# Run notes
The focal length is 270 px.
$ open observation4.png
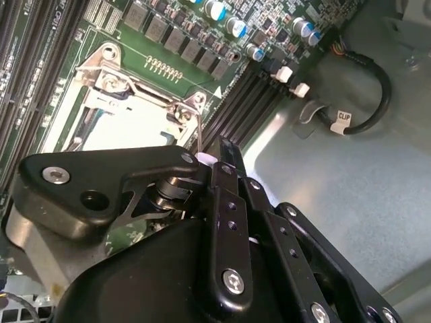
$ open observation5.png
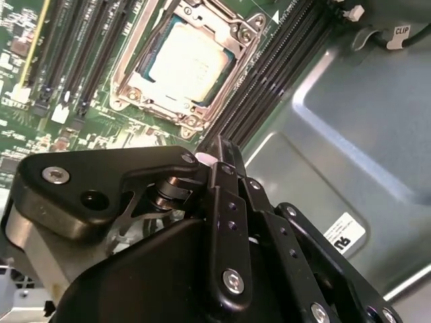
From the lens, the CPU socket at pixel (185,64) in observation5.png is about 0.17 metres away.
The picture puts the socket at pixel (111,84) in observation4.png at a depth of 0.13 metres.
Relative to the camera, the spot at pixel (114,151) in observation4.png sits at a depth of 0.09 metres.
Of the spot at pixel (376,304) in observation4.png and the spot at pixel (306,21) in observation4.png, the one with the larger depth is the spot at pixel (306,21) in observation4.png.
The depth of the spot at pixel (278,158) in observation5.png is 0.22 metres.
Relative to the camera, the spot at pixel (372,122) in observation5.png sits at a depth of 0.17 metres.
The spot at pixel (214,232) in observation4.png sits 0.08 metres from the camera.
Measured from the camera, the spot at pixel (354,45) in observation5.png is 0.19 metres away.
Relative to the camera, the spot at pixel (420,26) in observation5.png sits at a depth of 0.16 metres.
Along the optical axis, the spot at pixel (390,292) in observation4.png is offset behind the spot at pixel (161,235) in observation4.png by 0.05 metres.
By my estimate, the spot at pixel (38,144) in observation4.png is 0.14 metres from the camera.
